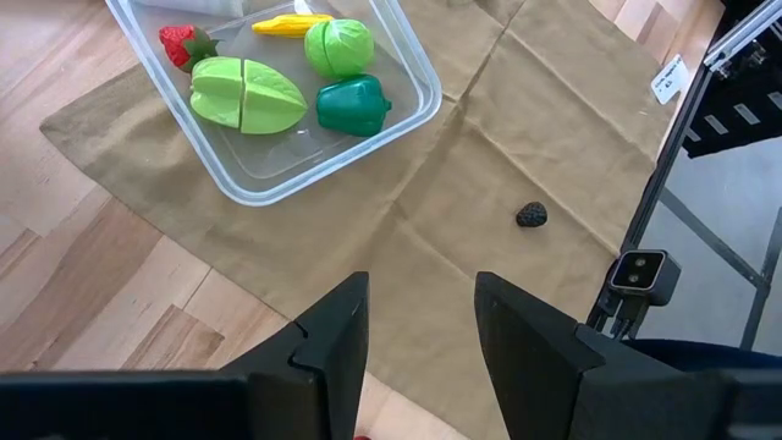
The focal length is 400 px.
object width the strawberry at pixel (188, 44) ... 0.029 m
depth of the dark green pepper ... 0.295 m
